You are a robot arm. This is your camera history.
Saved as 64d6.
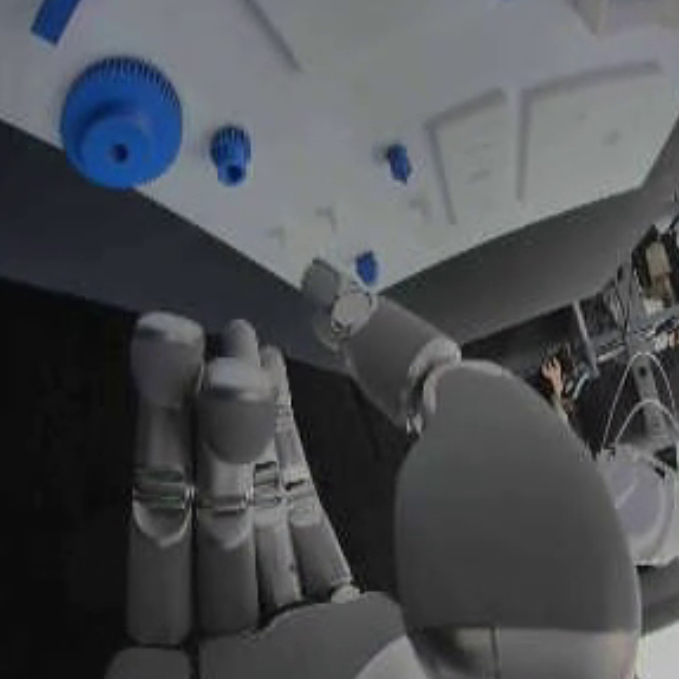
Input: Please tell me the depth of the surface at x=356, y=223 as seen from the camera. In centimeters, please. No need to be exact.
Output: 26 centimeters
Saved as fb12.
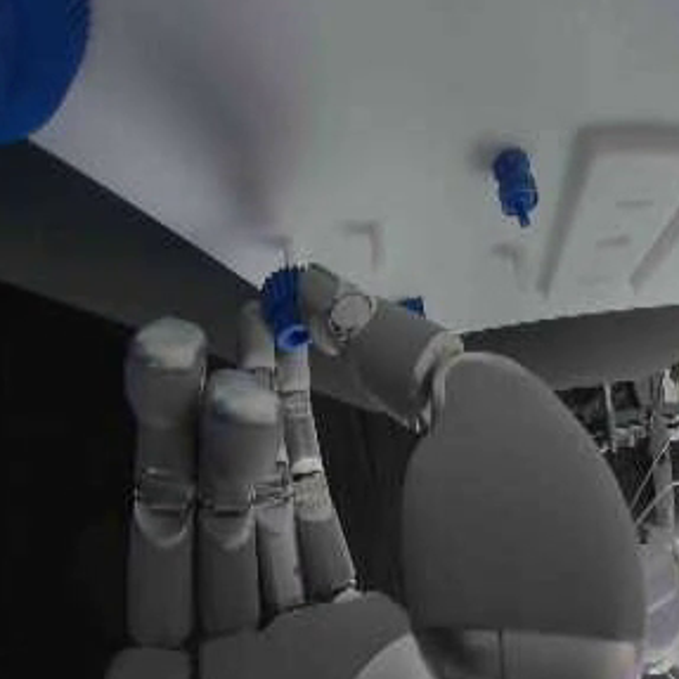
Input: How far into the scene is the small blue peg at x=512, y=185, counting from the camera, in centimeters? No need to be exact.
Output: 10 centimeters
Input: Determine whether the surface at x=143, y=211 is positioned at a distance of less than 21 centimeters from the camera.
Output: Yes
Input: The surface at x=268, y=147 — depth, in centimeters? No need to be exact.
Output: 10 centimeters
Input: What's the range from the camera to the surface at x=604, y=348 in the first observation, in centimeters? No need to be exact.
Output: 102 centimeters
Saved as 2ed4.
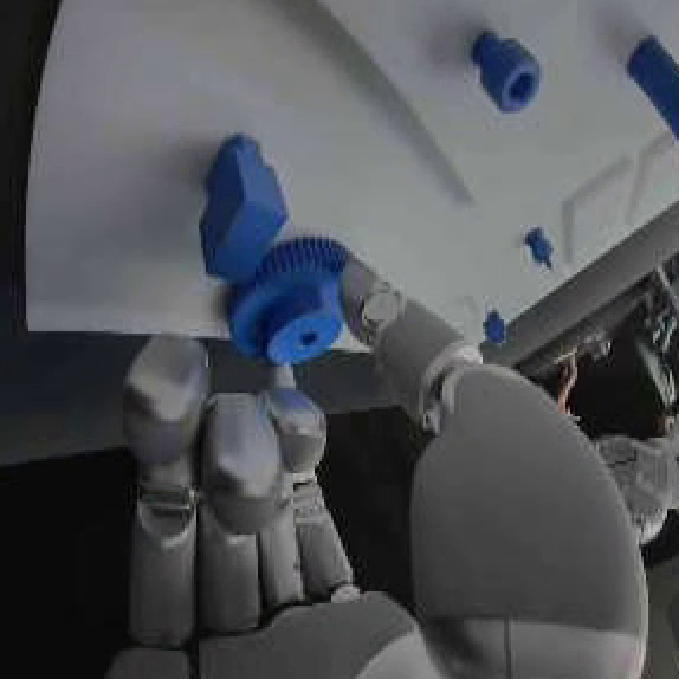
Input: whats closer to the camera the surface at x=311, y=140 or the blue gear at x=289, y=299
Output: The surface at x=311, y=140
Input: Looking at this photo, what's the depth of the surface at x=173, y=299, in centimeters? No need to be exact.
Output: 12 centimeters
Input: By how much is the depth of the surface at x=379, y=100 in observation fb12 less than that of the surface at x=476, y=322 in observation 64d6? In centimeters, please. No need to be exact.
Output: 51 centimeters
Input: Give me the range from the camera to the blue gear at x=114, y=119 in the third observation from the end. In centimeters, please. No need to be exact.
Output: 11 centimeters
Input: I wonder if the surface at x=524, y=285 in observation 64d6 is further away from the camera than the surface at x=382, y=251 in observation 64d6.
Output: Yes
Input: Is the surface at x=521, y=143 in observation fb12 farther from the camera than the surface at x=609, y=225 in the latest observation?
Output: No
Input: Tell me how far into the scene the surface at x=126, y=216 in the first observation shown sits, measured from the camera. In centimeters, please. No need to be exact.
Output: 19 centimeters
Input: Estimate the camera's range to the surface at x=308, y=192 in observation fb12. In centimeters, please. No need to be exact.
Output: 12 centimeters
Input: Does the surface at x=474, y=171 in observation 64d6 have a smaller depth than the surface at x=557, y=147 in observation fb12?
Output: No
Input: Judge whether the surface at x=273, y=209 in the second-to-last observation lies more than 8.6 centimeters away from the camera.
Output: Yes
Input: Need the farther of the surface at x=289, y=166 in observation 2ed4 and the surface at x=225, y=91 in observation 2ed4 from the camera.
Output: The surface at x=289, y=166 in observation 2ed4
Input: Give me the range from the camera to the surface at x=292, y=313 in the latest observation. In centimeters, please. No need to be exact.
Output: 12 centimeters
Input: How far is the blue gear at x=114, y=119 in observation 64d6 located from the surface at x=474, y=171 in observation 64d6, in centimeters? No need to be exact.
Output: 22 centimeters
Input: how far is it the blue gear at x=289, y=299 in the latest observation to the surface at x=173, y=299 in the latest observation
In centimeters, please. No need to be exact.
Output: 5 centimeters
